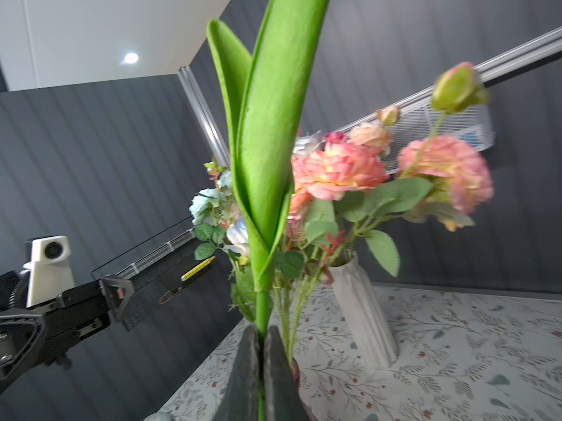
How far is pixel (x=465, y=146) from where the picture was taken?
Estimated at 0.205 m.
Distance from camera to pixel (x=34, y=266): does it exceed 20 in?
no
